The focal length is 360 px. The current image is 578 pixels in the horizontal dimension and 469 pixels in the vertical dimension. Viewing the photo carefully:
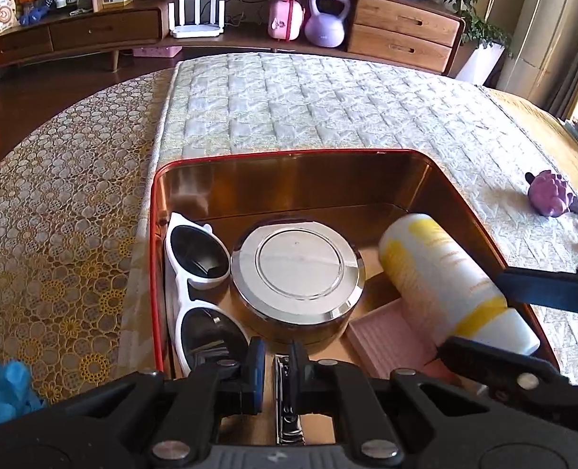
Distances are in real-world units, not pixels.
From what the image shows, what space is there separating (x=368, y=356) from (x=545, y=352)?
97 millimetres

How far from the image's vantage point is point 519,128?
46.2 cm

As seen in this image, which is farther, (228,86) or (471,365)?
(228,86)

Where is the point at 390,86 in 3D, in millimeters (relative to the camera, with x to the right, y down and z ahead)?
(144, -211, 458)

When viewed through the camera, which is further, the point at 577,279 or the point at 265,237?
the point at 265,237

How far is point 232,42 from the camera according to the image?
4.674 feet

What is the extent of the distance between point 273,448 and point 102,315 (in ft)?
0.583

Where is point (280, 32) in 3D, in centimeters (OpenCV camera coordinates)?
(-3.1, -89.9, 139.2)

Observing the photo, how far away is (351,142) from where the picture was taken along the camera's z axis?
1.119ft

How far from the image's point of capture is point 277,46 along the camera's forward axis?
4.718ft

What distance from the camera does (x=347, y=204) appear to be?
260mm

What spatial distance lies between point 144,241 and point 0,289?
0.119 meters

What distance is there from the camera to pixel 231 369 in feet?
0.315

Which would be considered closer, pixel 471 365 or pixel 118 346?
pixel 471 365

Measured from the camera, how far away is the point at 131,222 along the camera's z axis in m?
0.245

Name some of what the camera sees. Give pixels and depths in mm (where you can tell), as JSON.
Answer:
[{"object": "tray", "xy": [442, 201], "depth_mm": 221}, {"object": "nail clipper", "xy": [288, 400]}]

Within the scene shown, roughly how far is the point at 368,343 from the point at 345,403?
0.113m

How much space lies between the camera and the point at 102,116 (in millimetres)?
343
